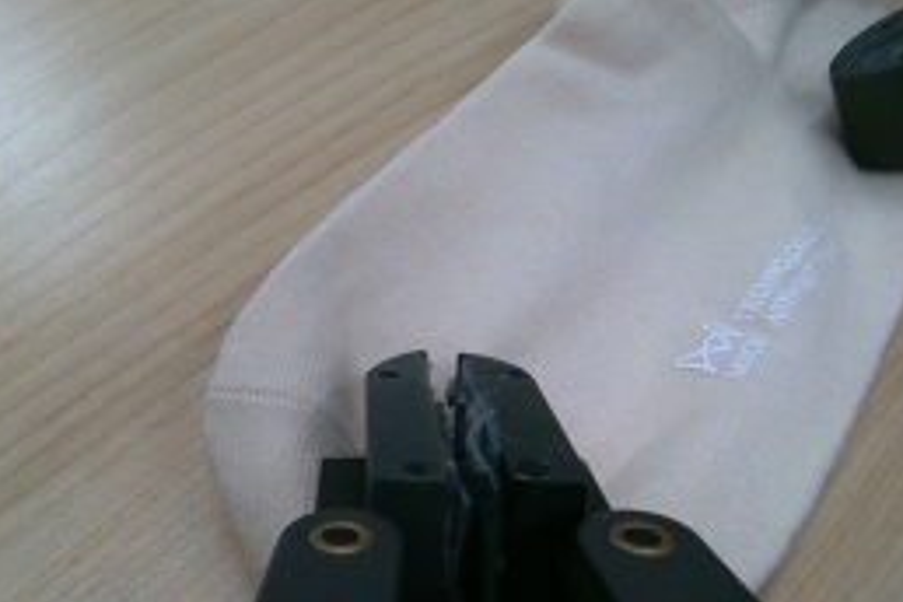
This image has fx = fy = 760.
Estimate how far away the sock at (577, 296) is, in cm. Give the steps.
Actual size ≈ 8.8 cm
Edge pixels: (377, 177), (837, 451)
Apparent size = √((837 − 377)² + (451 − 177)²) = 535 px
Depth = focal length × actual size / apparent size = 760 × 8.8 / 535 = 12.5 cm
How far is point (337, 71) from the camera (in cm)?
16.5
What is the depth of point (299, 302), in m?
0.103
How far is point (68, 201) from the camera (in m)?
0.143
